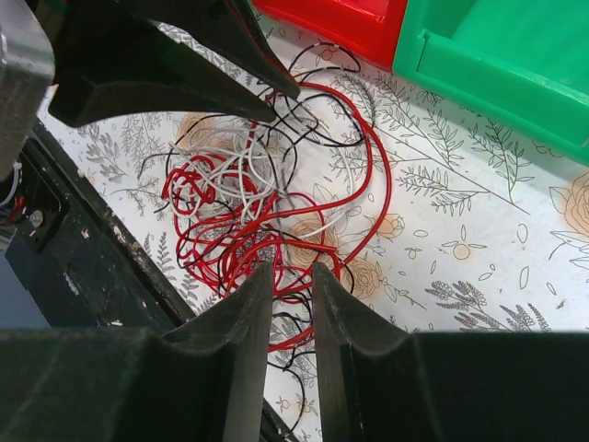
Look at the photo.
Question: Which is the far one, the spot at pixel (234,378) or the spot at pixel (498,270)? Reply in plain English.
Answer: The spot at pixel (498,270) lies farther out.

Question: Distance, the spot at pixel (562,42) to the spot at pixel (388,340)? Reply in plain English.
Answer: About 8.7 inches, straight-line.

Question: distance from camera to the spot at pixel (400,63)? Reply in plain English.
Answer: 8.0 inches from the camera.

